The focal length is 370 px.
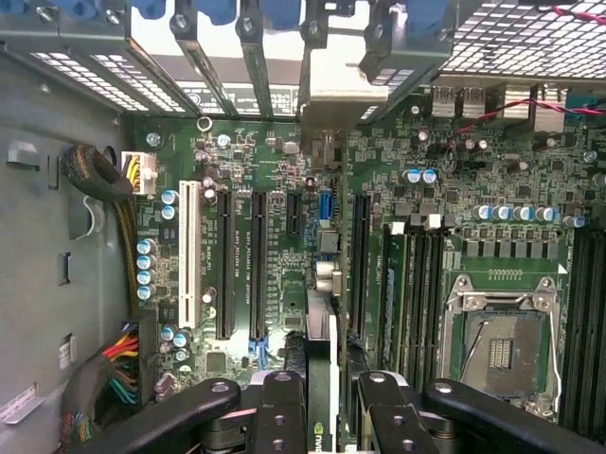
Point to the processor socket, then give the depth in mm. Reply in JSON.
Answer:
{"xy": [501, 345], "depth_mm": 239}

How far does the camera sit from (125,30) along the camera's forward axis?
0.373 ft

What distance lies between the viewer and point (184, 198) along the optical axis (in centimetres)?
21.1

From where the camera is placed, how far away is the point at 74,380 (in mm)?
168

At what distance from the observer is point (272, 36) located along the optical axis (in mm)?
116

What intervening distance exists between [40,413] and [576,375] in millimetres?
302

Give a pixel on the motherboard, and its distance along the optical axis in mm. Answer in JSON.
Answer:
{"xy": [284, 171], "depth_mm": 226}

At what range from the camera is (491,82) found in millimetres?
200

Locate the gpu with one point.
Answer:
(321, 345)

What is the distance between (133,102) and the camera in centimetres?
19.0

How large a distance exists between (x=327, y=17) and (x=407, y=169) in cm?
13.1

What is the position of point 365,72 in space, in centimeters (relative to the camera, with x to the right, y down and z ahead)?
(2.3, -5.8, 13.6)

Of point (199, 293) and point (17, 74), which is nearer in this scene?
point (17, 74)

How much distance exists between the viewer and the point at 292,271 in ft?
0.76

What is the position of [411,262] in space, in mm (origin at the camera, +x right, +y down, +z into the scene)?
(67, 19, 230)

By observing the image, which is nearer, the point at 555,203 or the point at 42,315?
the point at 42,315

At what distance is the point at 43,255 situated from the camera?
15.2cm

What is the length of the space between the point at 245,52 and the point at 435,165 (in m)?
0.15

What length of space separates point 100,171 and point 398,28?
0.15 metres

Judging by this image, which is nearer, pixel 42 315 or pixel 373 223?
pixel 42 315
